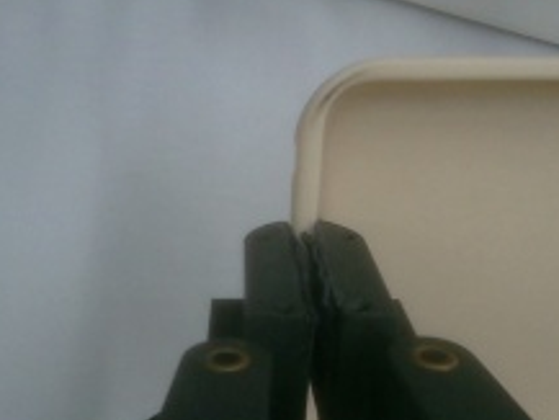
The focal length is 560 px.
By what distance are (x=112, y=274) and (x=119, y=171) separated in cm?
3.9

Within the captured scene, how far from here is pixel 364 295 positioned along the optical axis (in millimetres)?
81

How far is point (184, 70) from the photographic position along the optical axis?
0.229 metres

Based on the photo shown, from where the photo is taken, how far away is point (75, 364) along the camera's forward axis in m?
0.164

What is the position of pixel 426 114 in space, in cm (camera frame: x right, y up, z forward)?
(3.5, 2.3, 13.7)

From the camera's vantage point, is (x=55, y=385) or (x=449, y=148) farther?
(x=55, y=385)

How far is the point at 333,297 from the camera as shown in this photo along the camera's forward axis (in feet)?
0.268

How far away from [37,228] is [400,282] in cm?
11.7

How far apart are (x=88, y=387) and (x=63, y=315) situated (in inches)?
0.94

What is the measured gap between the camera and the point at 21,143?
0.191 metres

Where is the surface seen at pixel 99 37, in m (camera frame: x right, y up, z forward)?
(-0.072, 0.069, 0.223)

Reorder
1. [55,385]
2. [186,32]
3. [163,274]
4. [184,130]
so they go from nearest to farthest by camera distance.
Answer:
[55,385]
[163,274]
[184,130]
[186,32]

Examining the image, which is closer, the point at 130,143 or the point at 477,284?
the point at 477,284

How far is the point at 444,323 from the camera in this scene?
13.9 centimetres

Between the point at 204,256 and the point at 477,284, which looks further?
the point at 204,256

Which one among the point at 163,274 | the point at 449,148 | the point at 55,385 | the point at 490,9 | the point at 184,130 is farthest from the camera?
the point at 490,9

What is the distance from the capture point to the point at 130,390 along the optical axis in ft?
0.544

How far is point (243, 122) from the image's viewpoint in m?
0.227

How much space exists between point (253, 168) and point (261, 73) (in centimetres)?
4.9

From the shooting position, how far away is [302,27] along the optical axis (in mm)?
263

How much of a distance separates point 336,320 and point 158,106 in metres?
0.158

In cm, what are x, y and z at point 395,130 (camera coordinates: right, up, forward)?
(2.8, 1.9, 13.8)

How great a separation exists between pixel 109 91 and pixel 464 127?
0.135 meters
